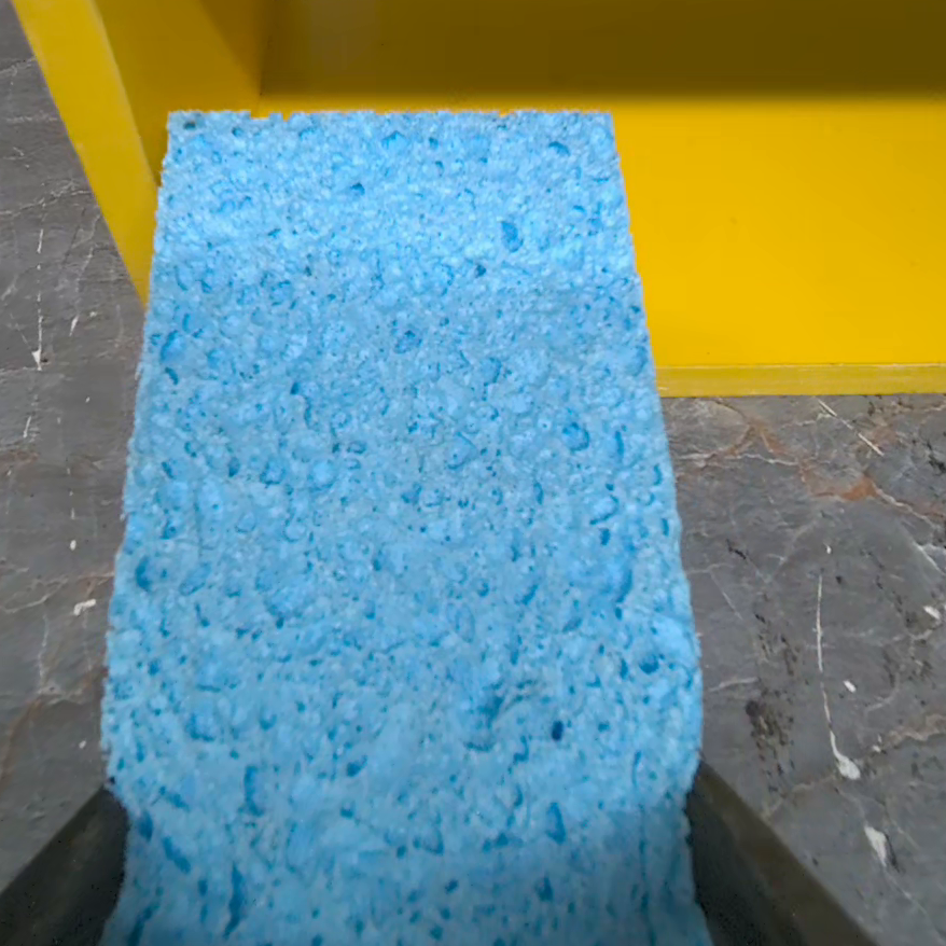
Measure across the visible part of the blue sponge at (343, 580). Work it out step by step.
True size ≈ 6.9 cm
Opposite edges: (115, 593), (679, 562)
Apparent size = √((679 − 115)² + (593 − 562)²) = 565 px
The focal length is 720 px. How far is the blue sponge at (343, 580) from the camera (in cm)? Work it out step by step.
Distance from the camera = focal length × true size ÷ apparent size = 720 × 6.9 ÷ 565 = 8.8 cm
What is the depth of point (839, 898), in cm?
13.0
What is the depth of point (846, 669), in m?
0.151
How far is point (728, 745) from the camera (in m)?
0.143
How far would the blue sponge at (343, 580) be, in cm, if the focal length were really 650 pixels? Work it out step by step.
Distance from the camera = focal length × true size ÷ apparent size = 650 × 6.9 ÷ 565 = 7.9 cm
